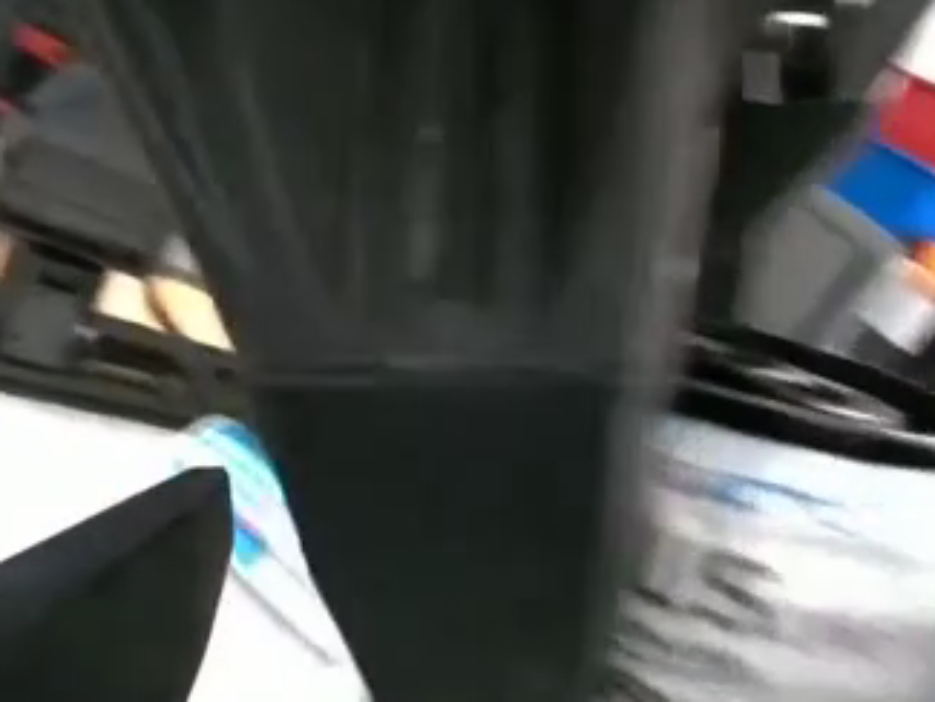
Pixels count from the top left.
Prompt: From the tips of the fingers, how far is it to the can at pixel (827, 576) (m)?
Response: 0.042 m

